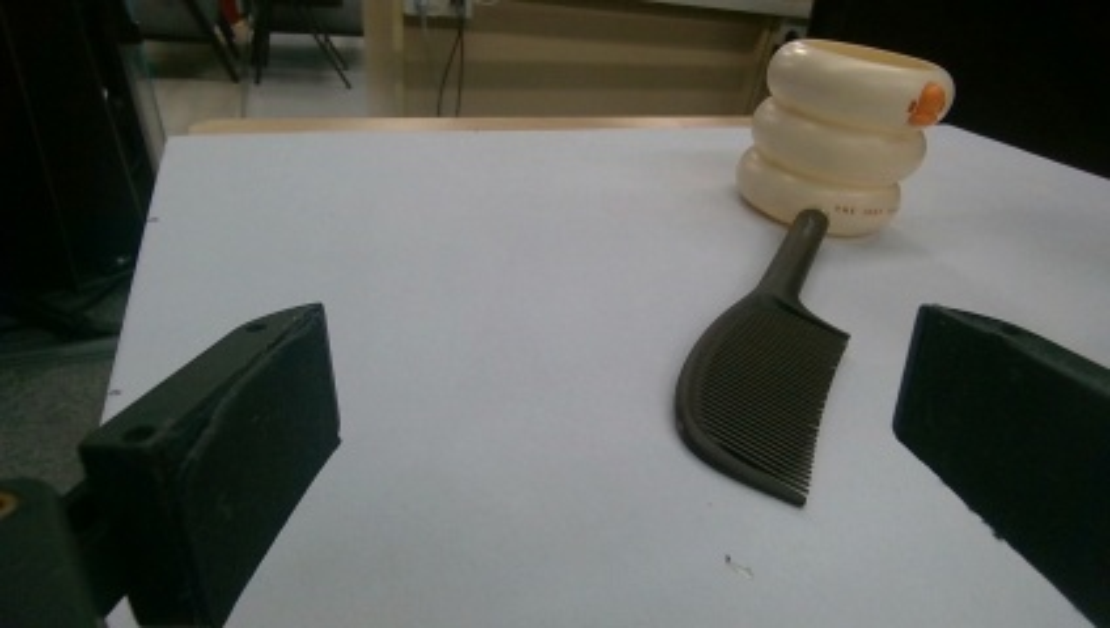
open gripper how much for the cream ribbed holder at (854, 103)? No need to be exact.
I'd estimate 10 centimeters.

